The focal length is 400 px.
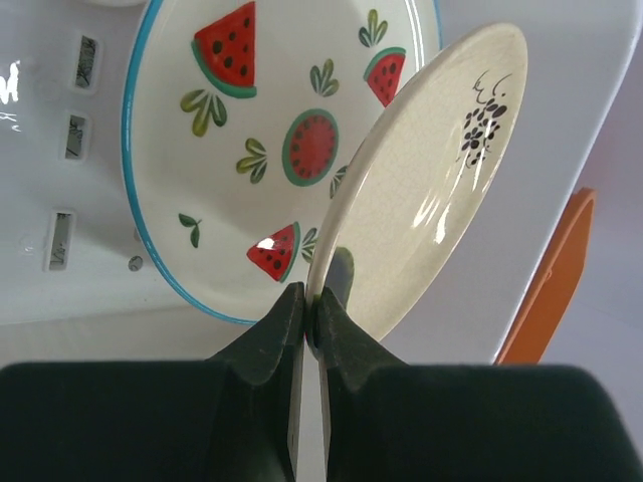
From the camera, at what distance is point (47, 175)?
16.8cm

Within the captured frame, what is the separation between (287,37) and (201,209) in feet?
0.27

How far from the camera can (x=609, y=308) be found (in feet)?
2.75

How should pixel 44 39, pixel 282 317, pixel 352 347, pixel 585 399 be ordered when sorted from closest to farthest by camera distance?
pixel 585 399
pixel 352 347
pixel 282 317
pixel 44 39

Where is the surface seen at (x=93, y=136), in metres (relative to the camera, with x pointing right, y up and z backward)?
(-0.098, 0.048, -0.174)

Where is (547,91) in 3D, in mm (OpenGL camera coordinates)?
(162, 106, -270)

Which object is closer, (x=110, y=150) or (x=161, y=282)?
(x=110, y=150)

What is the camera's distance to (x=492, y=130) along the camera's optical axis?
193mm

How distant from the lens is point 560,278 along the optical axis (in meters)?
0.63

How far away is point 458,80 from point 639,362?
1.01m

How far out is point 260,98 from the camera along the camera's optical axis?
17.1 cm

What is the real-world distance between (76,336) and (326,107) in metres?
0.17

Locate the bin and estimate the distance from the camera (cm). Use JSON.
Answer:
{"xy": [60, 151], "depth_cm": 16.7}

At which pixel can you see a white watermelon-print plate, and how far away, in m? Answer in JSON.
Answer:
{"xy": [241, 151], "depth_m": 0.174}

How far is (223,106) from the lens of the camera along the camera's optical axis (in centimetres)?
15.9

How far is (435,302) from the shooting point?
32.6 centimetres

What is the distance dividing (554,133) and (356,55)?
0.16 meters

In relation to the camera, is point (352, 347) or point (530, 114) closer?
point (352, 347)

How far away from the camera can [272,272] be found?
0.22 metres

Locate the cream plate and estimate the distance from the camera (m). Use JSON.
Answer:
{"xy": [432, 191], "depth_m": 0.199}
